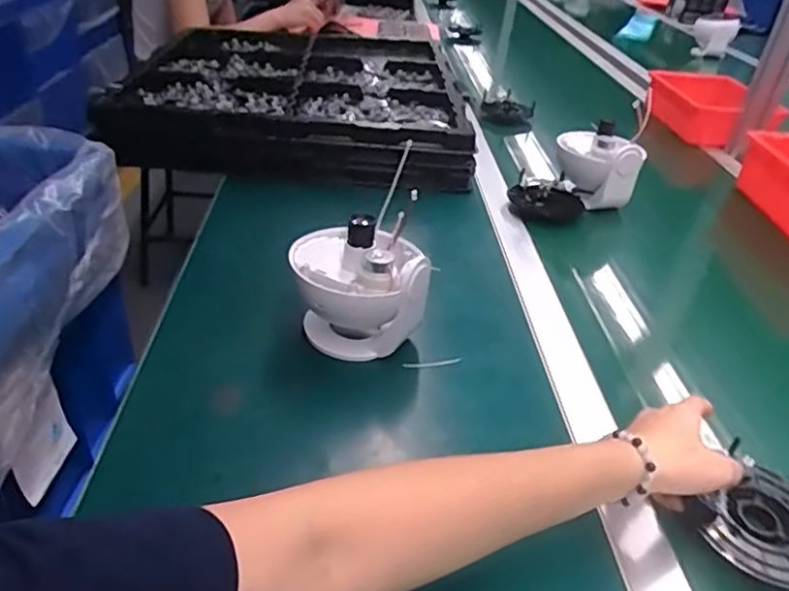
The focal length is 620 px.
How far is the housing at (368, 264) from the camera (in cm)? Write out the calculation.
Endpoints: (408, 140), (406, 339)
Real size ≈ 17.7 cm
Apparent size = √((408 − 406)² + (339 − 140)²) = 199 px
Depth = focal length × real size ÷ apparent size = 620 × 17.7 ÷ 199 = 55.1 cm
